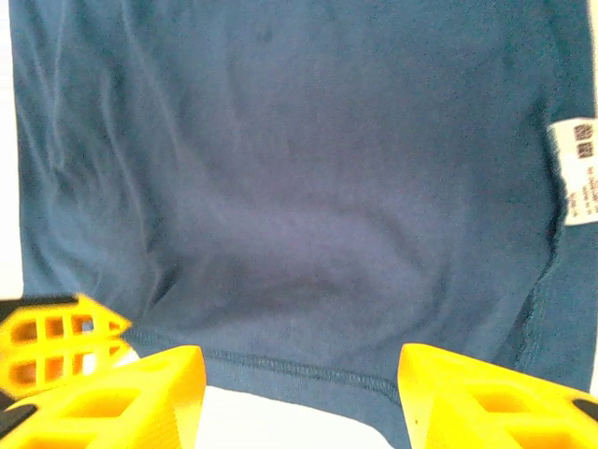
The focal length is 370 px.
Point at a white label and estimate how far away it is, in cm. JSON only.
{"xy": [579, 168], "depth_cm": 13.1}
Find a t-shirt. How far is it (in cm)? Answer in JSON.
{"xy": [299, 186], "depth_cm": 19.1}
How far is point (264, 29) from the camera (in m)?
0.192
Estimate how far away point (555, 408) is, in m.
0.060
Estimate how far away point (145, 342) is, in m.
0.204
